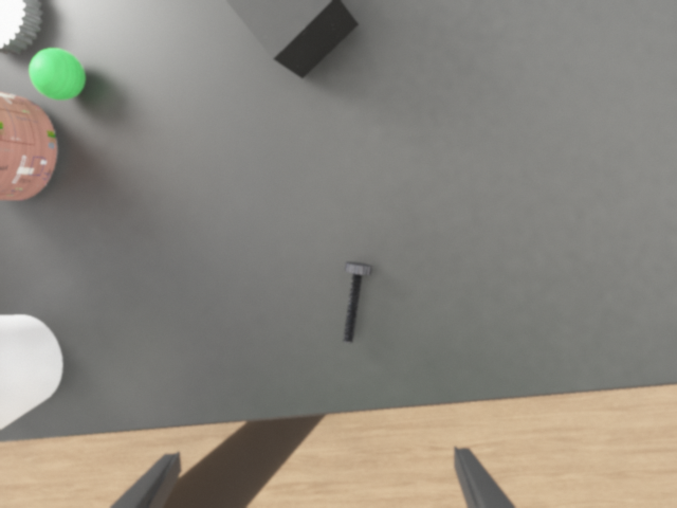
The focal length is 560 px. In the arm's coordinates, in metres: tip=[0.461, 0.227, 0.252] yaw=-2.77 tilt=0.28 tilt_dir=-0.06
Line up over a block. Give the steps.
Block: at (296, 29)
Going straight down, the gripper lands at: (419, 321)
Offset right in the image ≈ -0.049 m
Offset up in the image ≈ 0.146 m
Image right, in the arm's axes = (cos(yaw), sin(yaw)) = (cos(-2.77), sin(-2.77)) = (-0.932, -0.363)
Image up, in the arm's axes = (-sin(yaw), cos(yaw)) = (0.363, -0.932)
Move = offset right * image right + offset up * image up = -0.049 * (-0.932, -0.363) + 0.146 * (0.363, -0.932) = (0.099, -0.118) m
New position = tip + move = (0.461, 0.227) + (0.099, -0.118) = (0.560, 0.109) m
Length of the move = sqrt(0.099^2 + (-0.118)^2) = 0.154 m
Lined up before moving (within 0.02 m)? 0.154 >= 0.02, so no
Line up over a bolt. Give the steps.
Bolt: at (353, 296)
Going straight down, the gripper lands at: (419, 321)
Offset right in the image ≈ -0.034 m
Offset up in the image ≈ 0.014 m
Image right, in the arm's axes = (cos(yaw), sin(yaw)) = (cos(-2.77), sin(-2.77)) = (-0.932, -0.363)
Image up, in the arm's axes = (-sin(yaw), cos(yaw)) = (0.363, -0.932)
Move = offset right * image right + offset up * image up = -0.034 * (-0.932, -0.363) + 0.014 * (0.363, -0.932) = (0.037, -0.001) m
New position = tip + move = (0.461, 0.227) + (0.037, -0.001) = (0.498, 0.226) m
Length of the move = sqrt(0.037^2 + (-0.001)^2) = 0.037 m
Lined up before moving (within 0.02 m)? 0.037 >= 0.02, so no
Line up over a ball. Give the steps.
Ball: at (57, 74)
Going straight down, the gripper lands at: (419, 321)
Offset right in the image ≈ -0.203 m
Offset up in the image ≈ 0.143 m
Image right, in the arm's axes = (cos(yaw), sin(yaw)) = (cos(-2.77), sin(-2.77)) = (-0.932, -0.363)
Image up, in the arm's axes = (-sin(yaw), cos(yaw)) = (0.363, -0.932)
Move = offset right * image right + offset up * image up = -0.203 * (-0.932, -0.363) + 0.143 * (0.363, -0.932) = (0.241, -0.060) m
New position = tip + move = (0.461, 0.227) + (0.241, -0.060) = (0.702, 0.167) m
Length of the move = sqrt(0.241^2 + (-0.060)^2) = 0.248 m
Lined up before moving (within 0.02 m)? 0.248 >= 0.02, so no
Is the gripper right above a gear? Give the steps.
Gear: at (18, 24)
Going straight down, the gripper lands at: (419, 321)
Offset right in the image ≈ -0.240 m
Offset up in the image ≈ 0.180 m
Image right, in the arm's axes = (cos(yaw), sin(yaw)) = (cos(-2.77), sin(-2.77)) = (-0.932, -0.363)
Image up, in the arm's axes = (-sin(yaw), cos(yaw)) = (0.363, -0.932)
Move = offset right * image right + offset up * image up = -0.240 * (-0.932, -0.363) + 0.180 * (0.363, -0.932) = (0.289, -0.081) m
New position = tip + move = (0.461, 0.227) + (0.289, -0.081) = (0.750, 0.146) m
Length of the move = sqrt(0.289^2 + (-0.081)^2) = 0.300 m
Lined up (within 0.02 m)? 0.300 >= 0.02, so no
